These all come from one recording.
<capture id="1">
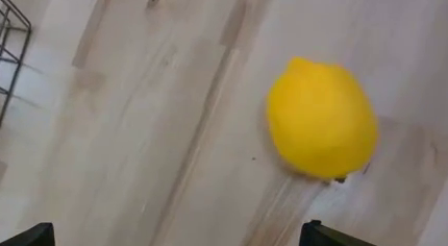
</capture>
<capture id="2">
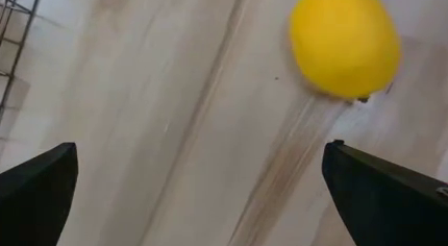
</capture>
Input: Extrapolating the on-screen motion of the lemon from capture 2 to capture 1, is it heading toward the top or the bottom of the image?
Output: The bottom
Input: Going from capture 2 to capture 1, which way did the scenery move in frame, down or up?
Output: Down
